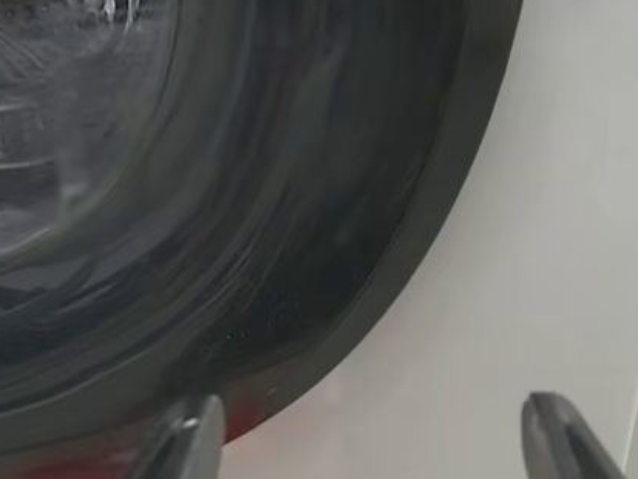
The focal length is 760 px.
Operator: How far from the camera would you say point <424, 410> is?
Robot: 12.7 inches
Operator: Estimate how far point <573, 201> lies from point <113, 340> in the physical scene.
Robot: 7.2 inches
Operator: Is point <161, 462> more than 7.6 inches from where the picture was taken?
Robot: nope
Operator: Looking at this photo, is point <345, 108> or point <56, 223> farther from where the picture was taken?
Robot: point <56, 223>
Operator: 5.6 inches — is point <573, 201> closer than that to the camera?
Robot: nope
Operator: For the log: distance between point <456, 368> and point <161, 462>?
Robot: 9.0 inches
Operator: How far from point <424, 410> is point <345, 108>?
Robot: 5.5 inches
